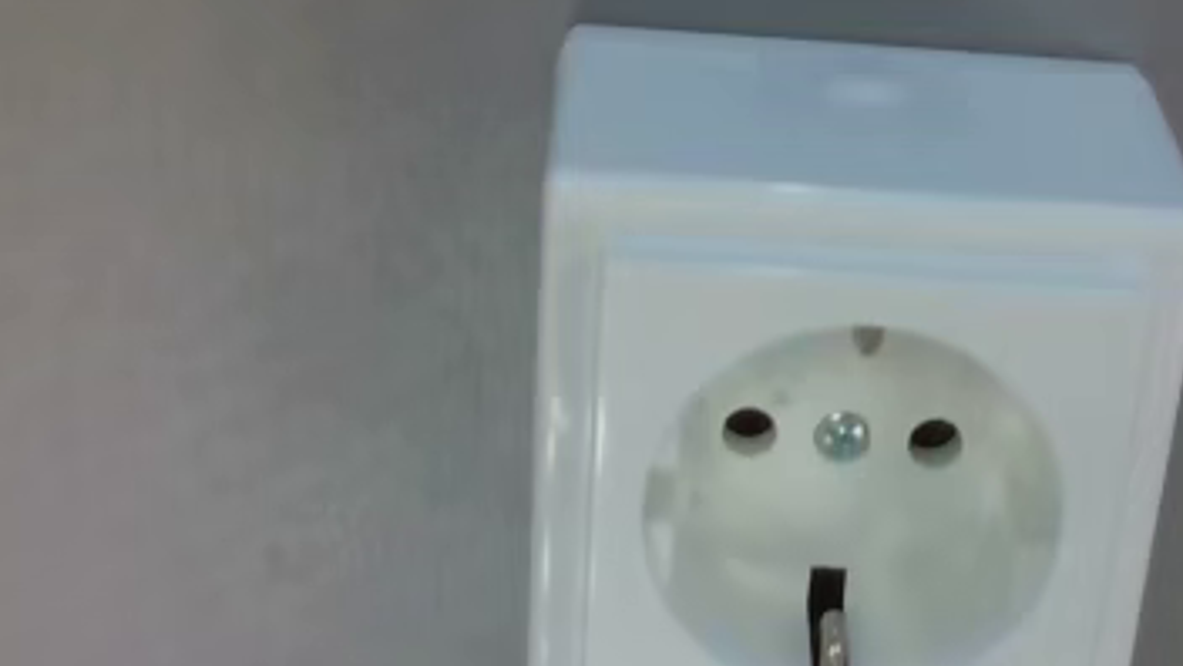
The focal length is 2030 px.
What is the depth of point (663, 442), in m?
0.190
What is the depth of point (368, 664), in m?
0.257
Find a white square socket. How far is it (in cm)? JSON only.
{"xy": [868, 317], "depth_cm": 18.2}
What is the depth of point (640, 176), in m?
0.182
